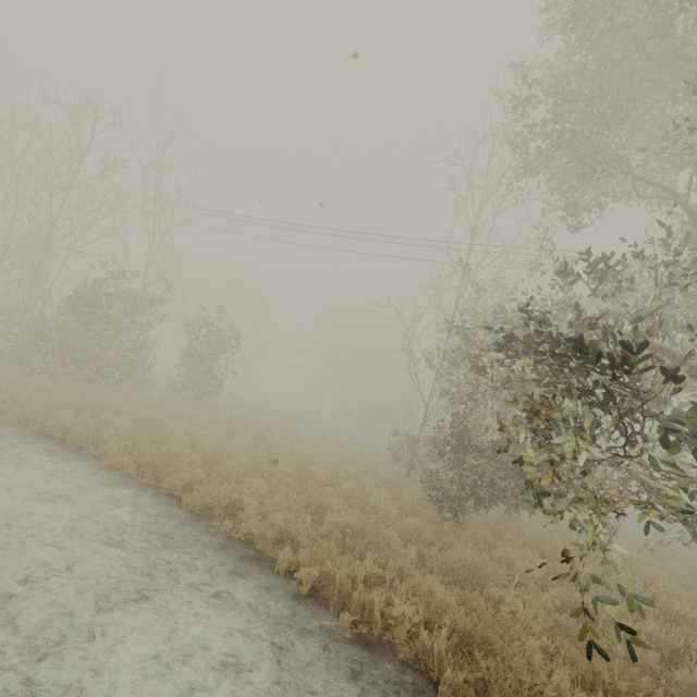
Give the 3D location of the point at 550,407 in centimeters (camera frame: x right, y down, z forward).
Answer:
(234, 69, 403)

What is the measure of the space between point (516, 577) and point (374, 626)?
402 centimetres

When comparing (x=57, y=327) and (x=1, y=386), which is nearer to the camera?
(x=1, y=386)

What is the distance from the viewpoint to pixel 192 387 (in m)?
18.7

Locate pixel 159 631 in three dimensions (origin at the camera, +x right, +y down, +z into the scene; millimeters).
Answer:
(-2205, 3298, 4066)

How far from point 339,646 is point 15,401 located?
11.0m

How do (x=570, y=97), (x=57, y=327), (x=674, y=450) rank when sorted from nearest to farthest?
(x=674, y=450) < (x=570, y=97) < (x=57, y=327)

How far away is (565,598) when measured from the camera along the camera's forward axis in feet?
22.5

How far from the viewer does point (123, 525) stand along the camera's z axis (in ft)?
19.4

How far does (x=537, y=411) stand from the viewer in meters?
4.23

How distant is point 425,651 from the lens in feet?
15.0

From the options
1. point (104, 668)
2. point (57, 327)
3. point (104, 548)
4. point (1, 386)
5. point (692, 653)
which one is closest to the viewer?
point (104, 668)

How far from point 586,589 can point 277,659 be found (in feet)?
12.0

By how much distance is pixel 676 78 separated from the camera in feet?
28.3

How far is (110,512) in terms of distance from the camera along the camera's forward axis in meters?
6.22

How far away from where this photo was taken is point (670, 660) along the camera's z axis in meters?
5.86

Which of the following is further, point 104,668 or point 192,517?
point 192,517

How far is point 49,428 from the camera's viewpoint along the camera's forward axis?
858 centimetres

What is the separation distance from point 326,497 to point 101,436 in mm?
6224

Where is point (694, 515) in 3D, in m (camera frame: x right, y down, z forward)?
(3.34, 1.62, 3.37)

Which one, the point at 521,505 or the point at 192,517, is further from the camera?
the point at 521,505

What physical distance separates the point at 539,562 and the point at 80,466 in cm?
1069
